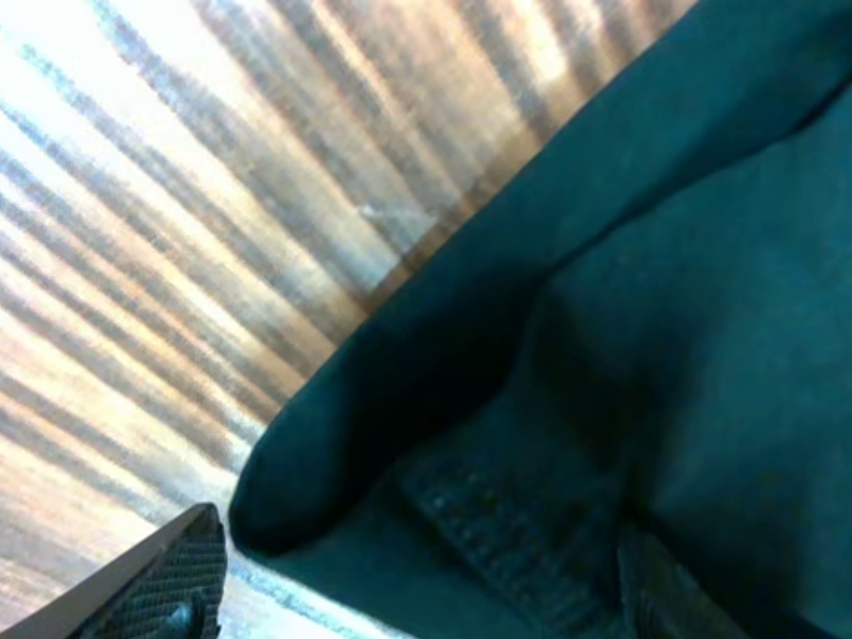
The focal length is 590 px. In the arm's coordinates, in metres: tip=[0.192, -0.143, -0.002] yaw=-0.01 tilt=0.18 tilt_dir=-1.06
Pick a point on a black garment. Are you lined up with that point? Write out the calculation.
Black garment: at (686, 349)
Spot straight below the gripper: (420, 533)
Gap right in the picture ≈ 0.038 m
Gap up in the picture ≈ 0.033 m
Picture right, in the arm's axes = (cos(yaw), sin(yaw)) = (cos(-0.01), sin(-0.01)) = (1.000, -0.010)
Picture up, in the arm's axes = (-sin(yaw), cos(yaw)) = (0.010, 1.000)
Move = gap right * picture right + gap up * picture up = 0.038 * (1.000, -0.010) + 0.033 * (0.010, 1.000) = (0.038, 0.033) m
Target = tip + move = (0.192, -0.143) + (0.038, 0.033) = (0.230, -0.110) m
Length of the move = sqrt(0.038^2 + 0.033^2) = 0.050 m
Lined up (within 0.02 m)? 0.050 >= 0.02, so no
